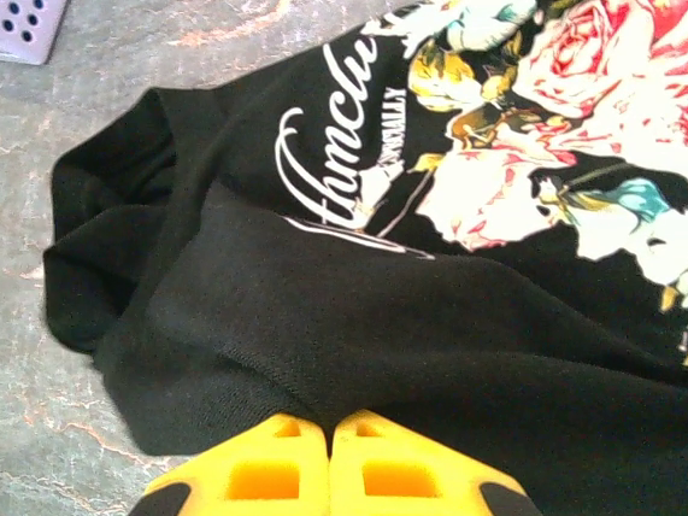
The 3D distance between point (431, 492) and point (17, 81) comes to 51 cm.
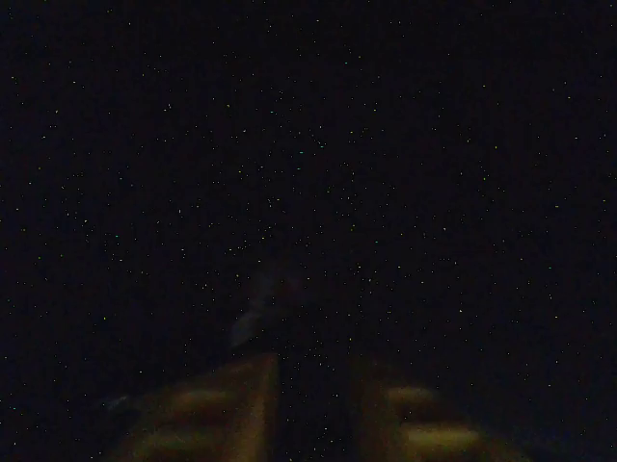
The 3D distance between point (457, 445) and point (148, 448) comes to 5 cm.
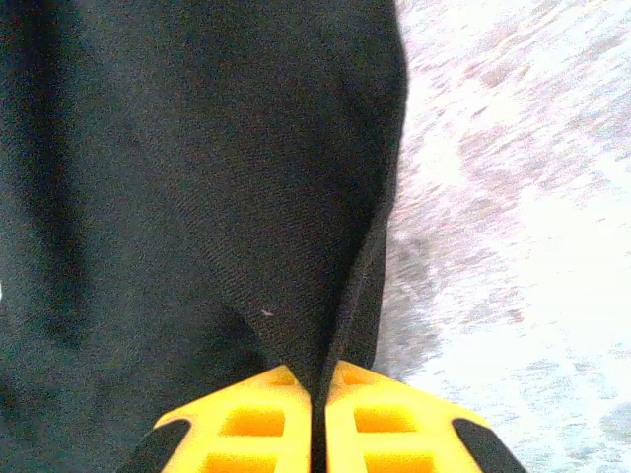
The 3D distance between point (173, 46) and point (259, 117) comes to 3 cm.
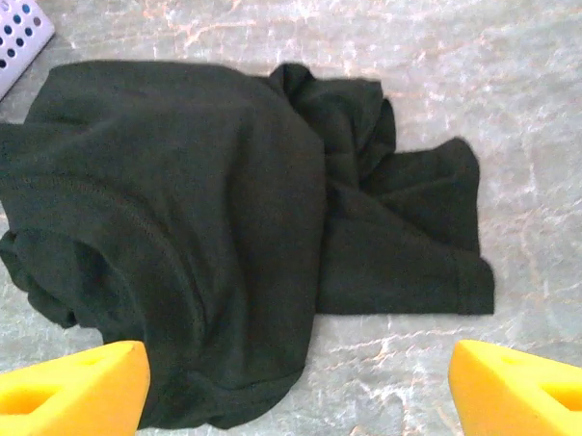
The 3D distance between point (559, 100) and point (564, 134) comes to 3 cm.
